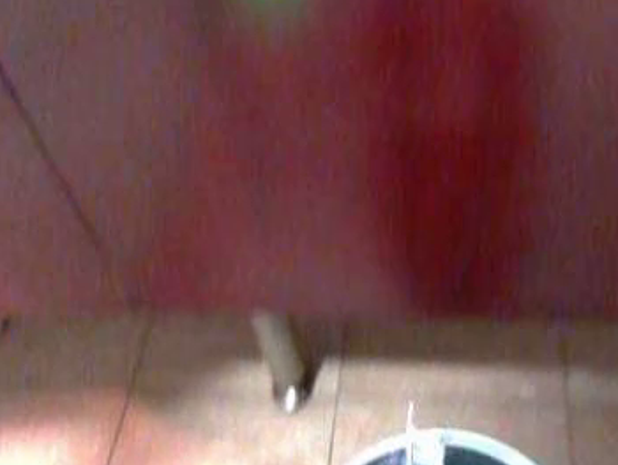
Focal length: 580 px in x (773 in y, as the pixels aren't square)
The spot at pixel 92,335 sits 95.0 centimeters from the camera.
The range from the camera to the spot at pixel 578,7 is 37.9 centimeters.
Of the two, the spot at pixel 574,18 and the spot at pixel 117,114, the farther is the spot at pixel 117,114.
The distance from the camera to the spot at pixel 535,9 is 38.5 centimeters.
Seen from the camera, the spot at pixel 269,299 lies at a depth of 62.2 centimeters.
